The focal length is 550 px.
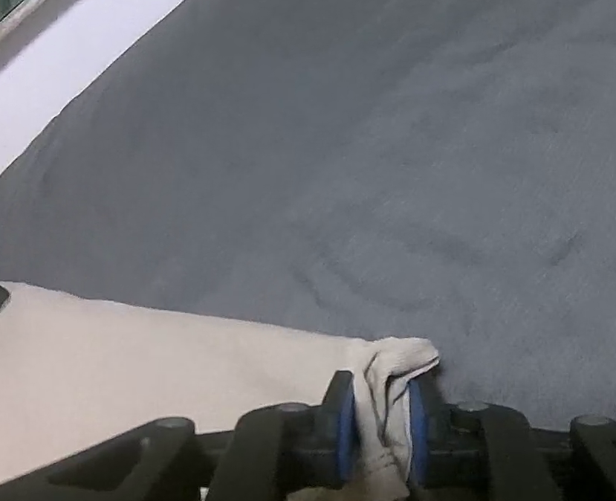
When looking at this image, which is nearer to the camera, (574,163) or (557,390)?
(557,390)

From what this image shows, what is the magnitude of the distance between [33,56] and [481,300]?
0.690 m

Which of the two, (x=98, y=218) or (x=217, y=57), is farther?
(x=217, y=57)

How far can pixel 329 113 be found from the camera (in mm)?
291

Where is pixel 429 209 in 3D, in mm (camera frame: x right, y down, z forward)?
(44, -15, 201)

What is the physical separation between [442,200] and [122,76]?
20.75 inches

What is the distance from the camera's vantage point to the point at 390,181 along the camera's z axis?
0.225 meters

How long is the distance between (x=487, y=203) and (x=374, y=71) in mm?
140

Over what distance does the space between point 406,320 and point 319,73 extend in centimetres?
20.7

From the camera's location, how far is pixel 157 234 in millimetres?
308

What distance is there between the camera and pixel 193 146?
0.360 meters

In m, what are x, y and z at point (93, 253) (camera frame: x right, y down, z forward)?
(-0.138, 0.002, 0.340)

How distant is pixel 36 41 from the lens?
635 mm

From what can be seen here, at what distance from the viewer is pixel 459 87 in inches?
9.51

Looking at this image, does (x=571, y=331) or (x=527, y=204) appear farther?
(x=527, y=204)

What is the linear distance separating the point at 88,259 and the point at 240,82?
0.164 m

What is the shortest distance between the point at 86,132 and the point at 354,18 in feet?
1.022

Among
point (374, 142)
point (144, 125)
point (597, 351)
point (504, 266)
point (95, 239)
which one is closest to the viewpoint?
point (597, 351)

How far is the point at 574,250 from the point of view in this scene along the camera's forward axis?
0.502ft

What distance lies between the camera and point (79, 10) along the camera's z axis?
0.653m

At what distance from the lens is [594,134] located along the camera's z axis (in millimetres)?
177

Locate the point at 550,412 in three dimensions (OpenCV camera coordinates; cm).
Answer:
(6.0, 4.1, 12.7)

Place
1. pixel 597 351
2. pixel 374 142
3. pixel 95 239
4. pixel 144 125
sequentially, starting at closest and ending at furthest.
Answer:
1. pixel 597 351
2. pixel 374 142
3. pixel 95 239
4. pixel 144 125
